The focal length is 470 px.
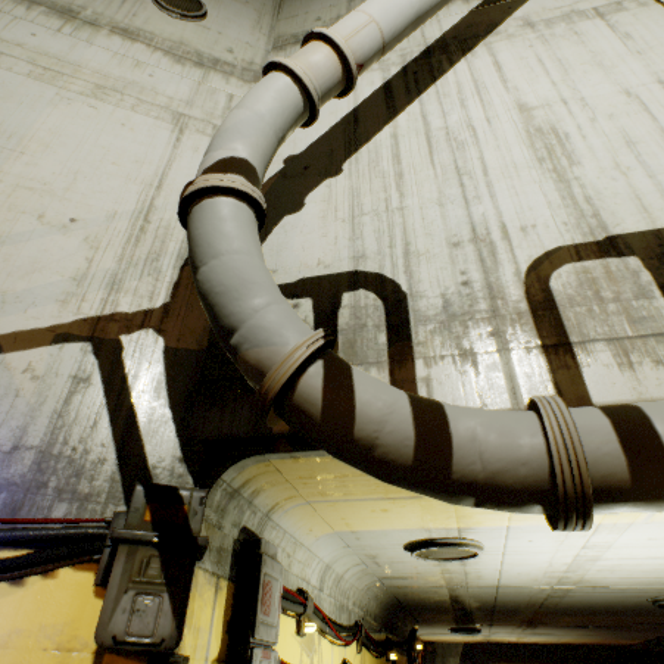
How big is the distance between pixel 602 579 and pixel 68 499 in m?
7.20

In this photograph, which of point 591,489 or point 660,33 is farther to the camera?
point 660,33

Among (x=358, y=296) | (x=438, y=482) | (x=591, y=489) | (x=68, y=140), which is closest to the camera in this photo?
(x=591, y=489)

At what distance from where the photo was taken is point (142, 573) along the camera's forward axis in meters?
2.69

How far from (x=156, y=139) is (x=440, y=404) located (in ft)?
14.3

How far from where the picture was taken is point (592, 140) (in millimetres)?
4258

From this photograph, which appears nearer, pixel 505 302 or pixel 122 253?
pixel 505 302

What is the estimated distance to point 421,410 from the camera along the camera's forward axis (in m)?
2.54

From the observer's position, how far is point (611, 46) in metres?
5.02

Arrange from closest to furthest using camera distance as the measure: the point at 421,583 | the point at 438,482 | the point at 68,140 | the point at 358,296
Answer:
1. the point at 438,482
2. the point at 358,296
3. the point at 68,140
4. the point at 421,583

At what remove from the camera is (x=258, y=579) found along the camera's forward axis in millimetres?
3686

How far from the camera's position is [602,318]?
10.7 feet

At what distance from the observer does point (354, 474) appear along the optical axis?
375cm

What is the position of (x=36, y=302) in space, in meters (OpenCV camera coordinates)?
(-2.30, -0.24, 3.59)

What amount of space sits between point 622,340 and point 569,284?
1.77 feet

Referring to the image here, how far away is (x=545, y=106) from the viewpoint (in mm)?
4695

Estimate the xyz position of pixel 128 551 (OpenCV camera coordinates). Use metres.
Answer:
(-1.14, 1.21, 2.72)

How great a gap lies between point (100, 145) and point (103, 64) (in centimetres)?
155

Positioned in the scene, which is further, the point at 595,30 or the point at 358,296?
the point at 595,30

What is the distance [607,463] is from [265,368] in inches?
68.5

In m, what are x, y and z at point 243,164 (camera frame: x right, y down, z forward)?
(-0.67, -1.27, 3.42)

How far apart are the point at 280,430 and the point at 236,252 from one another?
50.4 inches

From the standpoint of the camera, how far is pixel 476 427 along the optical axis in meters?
2.45
